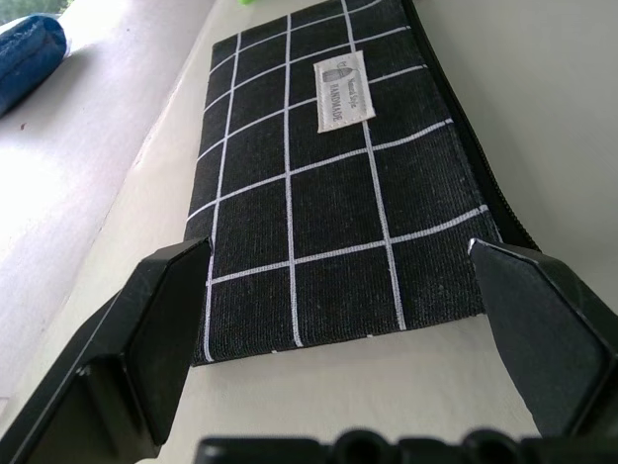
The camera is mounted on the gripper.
Measured in 3D, the distance from the pouch at pixel 339,165 to the surface at 234,419 is 0.103m.
Between the surface at 589,228 and the pouch at pixel 339,165, the greater distance from the camera belongs to the pouch at pixel 339,165.
Between the surface at 266,110 and the surface at 13,166, the distance is 0.292m.
Between the surface at 169,125 and the surface at 266,110, the lens is nearest to the surface at 266,110.
Seen from the camera, the surface at 523,27 lies at a depth of 0.176m.
Seen from the camera, the surface at 234,419 lies at a depth of 0.135m.
